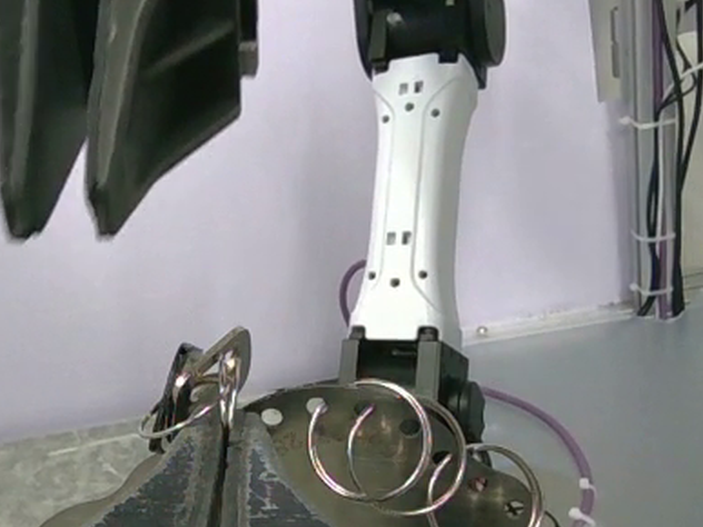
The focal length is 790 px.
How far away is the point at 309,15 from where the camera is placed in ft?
2.34

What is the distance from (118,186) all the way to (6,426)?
0.79 metres

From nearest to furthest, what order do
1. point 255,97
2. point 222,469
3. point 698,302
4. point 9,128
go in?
1. point 222,469
2. point 9,128
3. point 255,97
4. point 698,302

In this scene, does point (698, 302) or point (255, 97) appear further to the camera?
point (698, 302)

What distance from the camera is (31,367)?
81.6cm

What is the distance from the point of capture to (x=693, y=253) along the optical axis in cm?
84.5

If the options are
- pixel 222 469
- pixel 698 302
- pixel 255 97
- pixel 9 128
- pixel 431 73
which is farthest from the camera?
pixel 698 302

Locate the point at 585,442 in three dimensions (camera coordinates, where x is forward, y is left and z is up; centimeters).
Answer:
(61.7, -17.9, -13.9)

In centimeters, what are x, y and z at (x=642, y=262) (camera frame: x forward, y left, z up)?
(78.1, -27.3, -0.1)

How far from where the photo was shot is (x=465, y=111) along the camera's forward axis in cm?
53.9

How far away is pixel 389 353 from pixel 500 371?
0.885 ft

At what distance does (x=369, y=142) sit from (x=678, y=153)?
273mm

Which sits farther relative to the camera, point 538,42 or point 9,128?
point 538,42

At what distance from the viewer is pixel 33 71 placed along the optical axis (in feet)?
0.52

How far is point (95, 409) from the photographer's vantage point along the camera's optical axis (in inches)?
33.00

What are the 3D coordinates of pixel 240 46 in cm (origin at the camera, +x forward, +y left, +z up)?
(21.8, 3.1, 5.9)

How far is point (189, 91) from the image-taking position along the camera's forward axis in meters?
0.20

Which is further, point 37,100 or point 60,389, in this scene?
point 60,389

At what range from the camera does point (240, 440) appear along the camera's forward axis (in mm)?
121

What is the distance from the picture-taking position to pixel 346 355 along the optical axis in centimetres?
49.7

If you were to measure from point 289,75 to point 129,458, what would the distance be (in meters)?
0.39

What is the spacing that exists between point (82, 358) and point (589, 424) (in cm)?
51.1

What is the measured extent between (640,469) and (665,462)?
2.0cm
